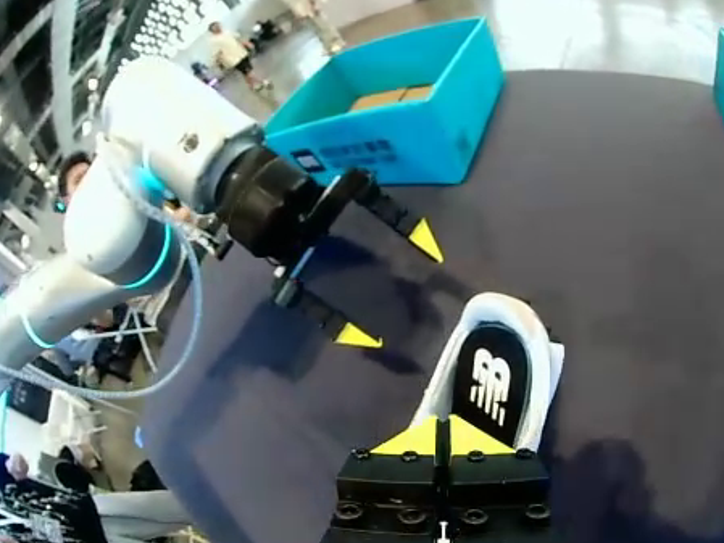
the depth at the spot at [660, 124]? 31.9 centimetres, roughly.
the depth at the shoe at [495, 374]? 23.0 centimetres, roughly.
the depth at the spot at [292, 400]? 41.6 centimetres, roughly.
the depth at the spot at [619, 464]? 19.1 centimetres, roughly.
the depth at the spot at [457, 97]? 39.6 centimetres, roughly.
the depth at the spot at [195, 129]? 24.0 centimetres, roughly.
